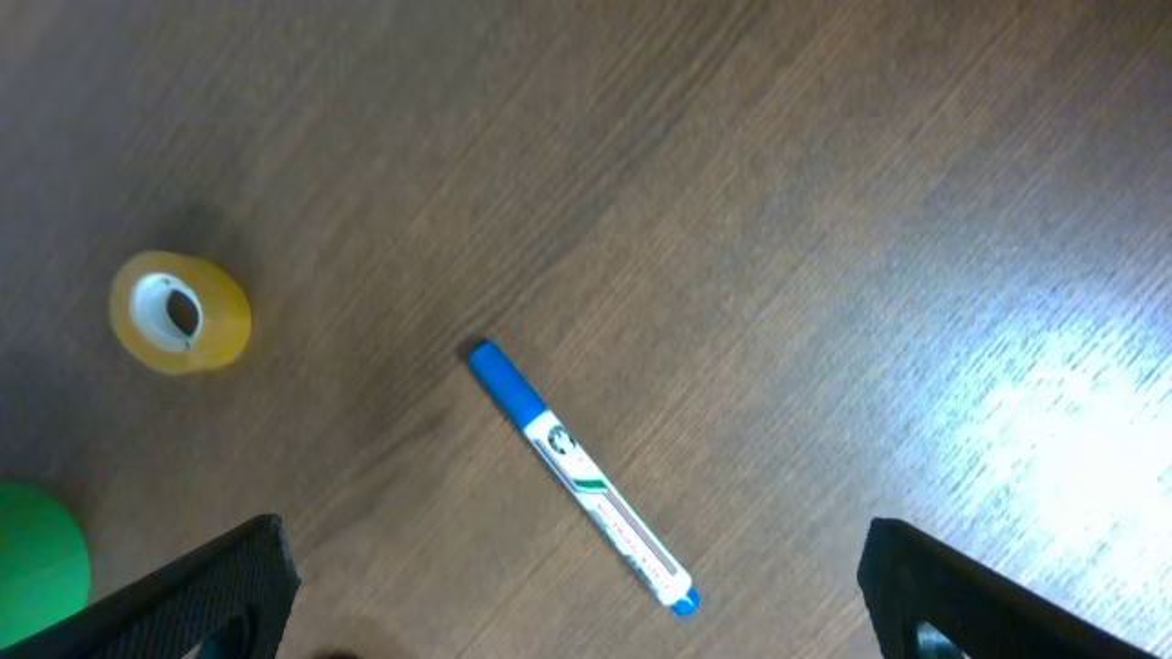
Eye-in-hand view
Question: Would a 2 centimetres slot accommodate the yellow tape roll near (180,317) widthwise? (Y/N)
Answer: N

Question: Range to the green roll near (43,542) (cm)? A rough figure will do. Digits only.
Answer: 27

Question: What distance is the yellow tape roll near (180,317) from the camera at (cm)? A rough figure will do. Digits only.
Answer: 28

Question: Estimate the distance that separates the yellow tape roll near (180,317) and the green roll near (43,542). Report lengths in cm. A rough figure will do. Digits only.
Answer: 12

